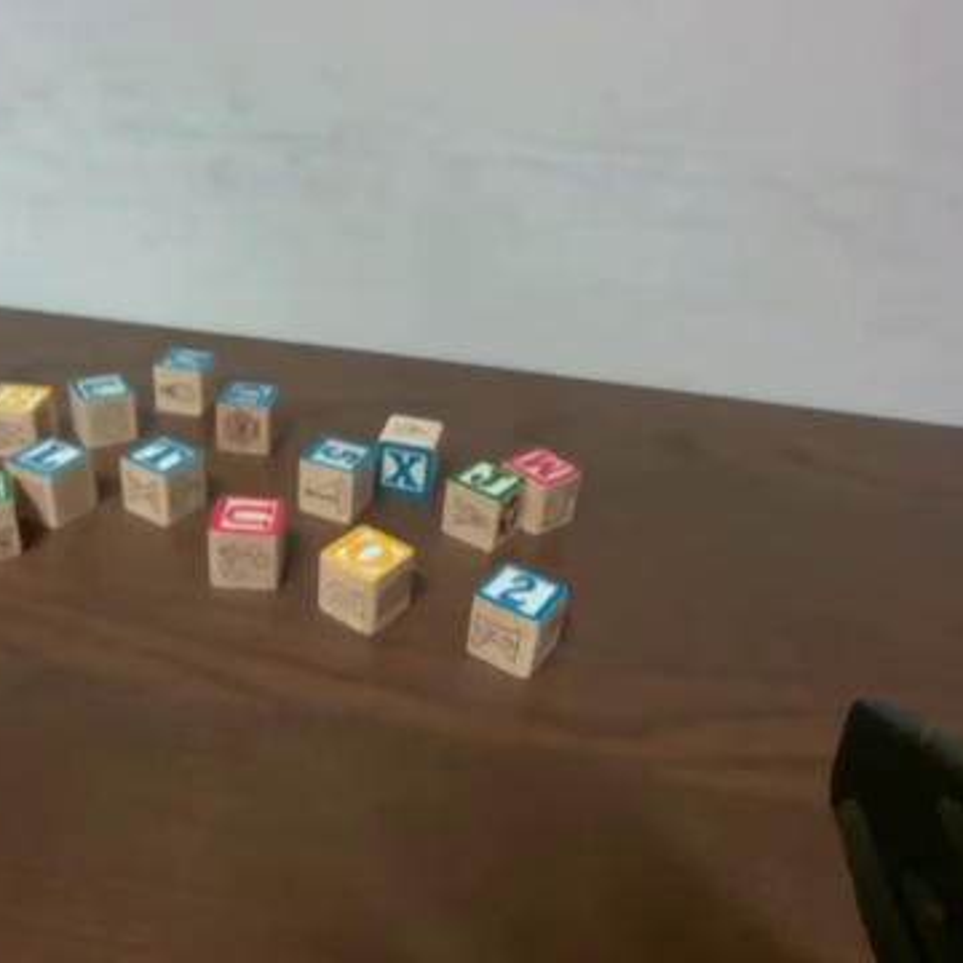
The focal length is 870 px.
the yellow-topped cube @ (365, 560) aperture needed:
4.3cm
